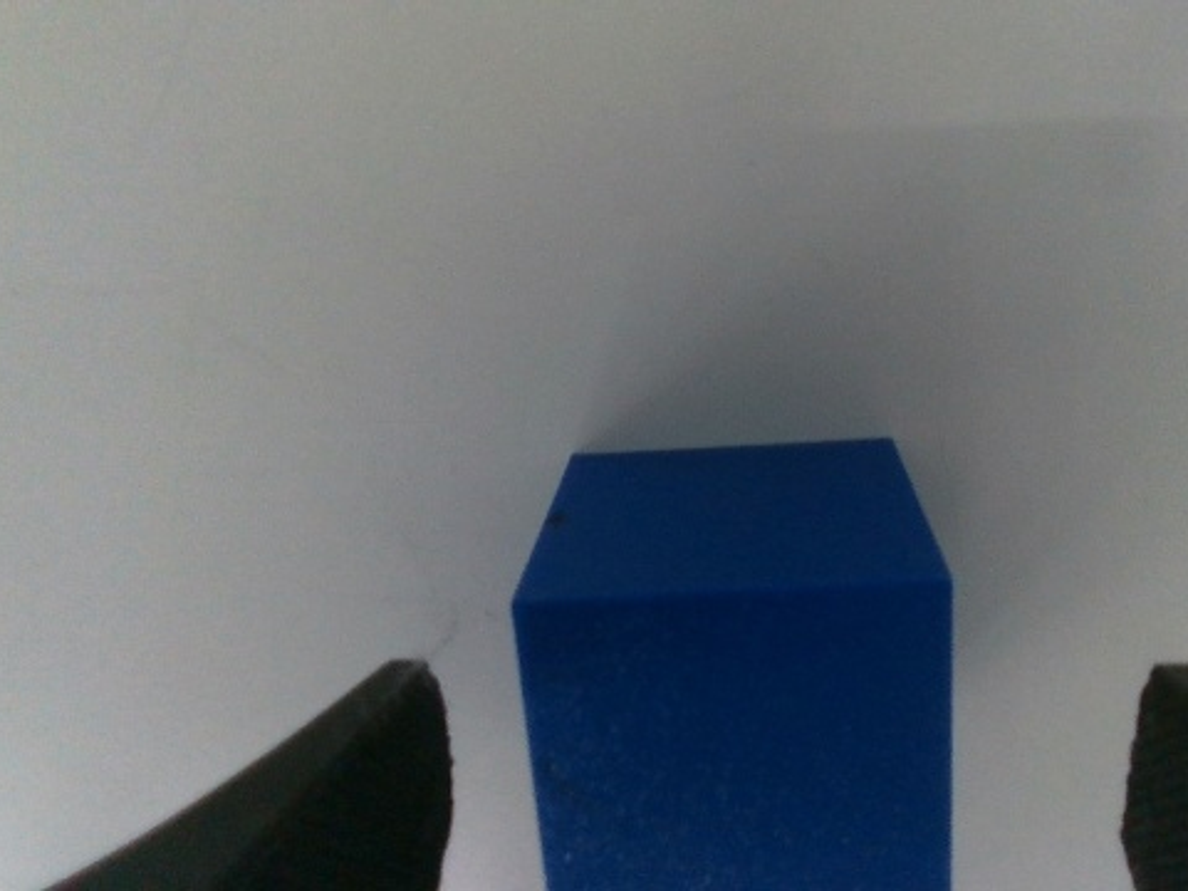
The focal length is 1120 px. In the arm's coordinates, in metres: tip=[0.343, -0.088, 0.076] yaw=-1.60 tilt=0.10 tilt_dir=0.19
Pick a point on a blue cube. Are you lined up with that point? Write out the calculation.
Blue cube: pixel (738, 657)
Spot straight below the gripper: (791, 661)
Offset right in the picture: about -0.006 m
Offset up in the picture: about 0.001 m
Picture right, in the arm's axes = (cos(yaw), sin(yaw)) = (cos(-1.60), sin(-1.60)) = (-0.029, -1.000)
Picture up, in the arm's axes = (-sin(yaw), cos(yaw)) = (1.000, -0.029)
Move = offset right * picture right + offset up * picture up = -0.006 * (-0.029, -1.000) + 0.001 * (1.000, -0.029) = (0.001, 0.006) m
Target = tip + move = (0.343, -0.088) + (0.001, 0.006) = (0.344, -0.082) m
Length of the move = sqrt(0.001^2 + 0.006^2) = 0.006 m
Lined up (within 0.02 m)? 0.006 < 0.02, so yes
